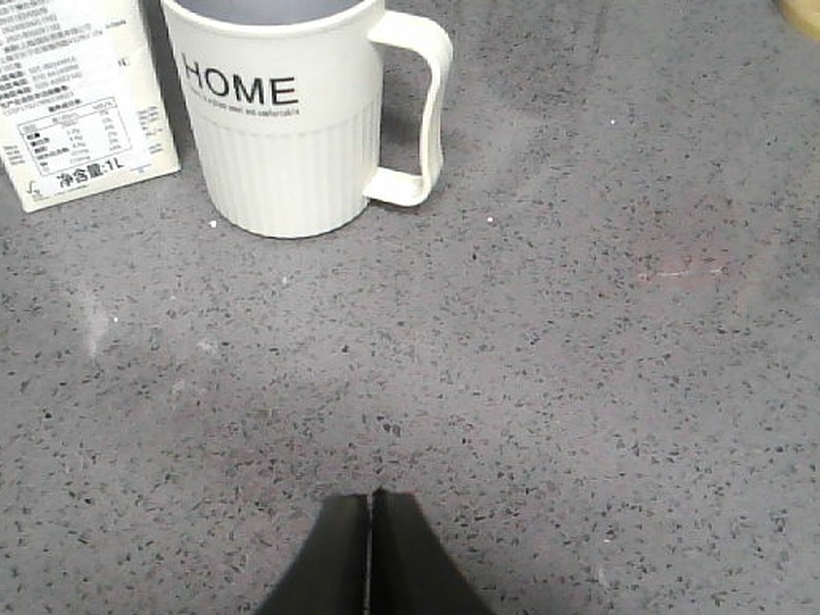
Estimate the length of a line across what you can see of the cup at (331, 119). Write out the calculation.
Physical span ~ 9.7 cm
Edge pixels: (189, 119), (440, 119)
Apparent span = 440 - 189 = 251 px
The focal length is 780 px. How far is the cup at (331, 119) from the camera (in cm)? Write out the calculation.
Depth = focal length * physical span / apparent span = 780 * 9.7 / 251 = 30.1 cm
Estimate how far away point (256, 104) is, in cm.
27.9
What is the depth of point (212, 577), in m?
0.24
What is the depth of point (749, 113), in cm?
39.3
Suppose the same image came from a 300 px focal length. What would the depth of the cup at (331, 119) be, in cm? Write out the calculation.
Depth = focal length * physical span / apparent span = 300 * 9.7 / 251 = 11.6 cm
